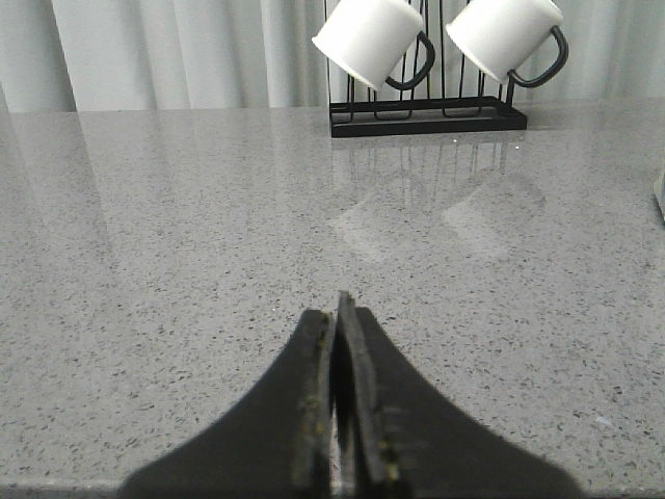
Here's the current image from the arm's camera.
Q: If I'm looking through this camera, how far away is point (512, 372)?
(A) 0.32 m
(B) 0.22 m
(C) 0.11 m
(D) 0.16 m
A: (B) 0.22 m
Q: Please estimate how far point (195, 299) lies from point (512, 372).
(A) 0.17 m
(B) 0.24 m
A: (A) 0.17 m
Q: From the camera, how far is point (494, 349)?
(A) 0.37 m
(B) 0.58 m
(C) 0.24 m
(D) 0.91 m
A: (C) 0.24 m
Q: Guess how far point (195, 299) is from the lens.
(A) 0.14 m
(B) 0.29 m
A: (B) 0.29 m
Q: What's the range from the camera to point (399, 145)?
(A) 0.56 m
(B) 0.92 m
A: (A) 0.56 m
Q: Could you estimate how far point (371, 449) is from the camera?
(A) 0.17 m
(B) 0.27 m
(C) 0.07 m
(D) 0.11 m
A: (C) 0.07 m
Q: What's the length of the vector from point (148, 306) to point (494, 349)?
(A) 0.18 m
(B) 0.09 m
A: (A) 0.18 m
